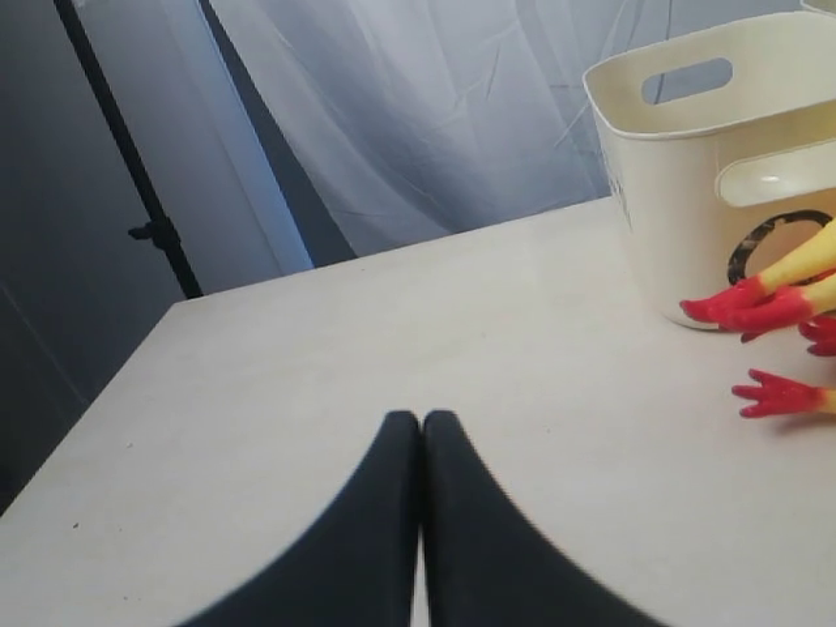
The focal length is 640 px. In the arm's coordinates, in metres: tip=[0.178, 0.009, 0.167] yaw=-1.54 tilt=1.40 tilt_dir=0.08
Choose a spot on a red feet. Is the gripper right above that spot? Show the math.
Red feet: pixel (737, 302)
Going straight down, the gripper lands: below the picture
Offset right in the picture ≈ 0.132 m
Offset up in the picture ≈ 0.189 m
Picture right, in the arm's axes = (cos(yaw), sin(yaw)) = (cos(-1.54), sin(-1.54)) = (0.031, -1.000)
Picture up, in the arm's axes = (-sin(yaw), cos(yaw)) = (1.000, 0.031)
Move = offset right × picture right + offset up × picture up = 0.132 × (0.031, -1.000) + 0.189 × (1.000, 0.031) = (0.193, -0.126) m
Goal = tip + move = (0.178, 0.009) + (0.193, -0.126) = (0.371, -0.117) m
Distance to move = √(0.193² + (-0.126)²) = 0.230 m
Lined up (within 0.02 m)? 0.230 ≥ 0.02, so no
